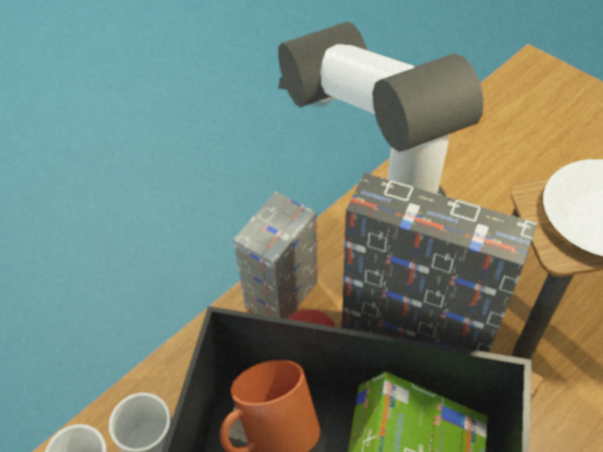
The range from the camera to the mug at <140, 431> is 95.3 cm.
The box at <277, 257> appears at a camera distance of 91.2 cm.
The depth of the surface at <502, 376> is 85.2 cm.
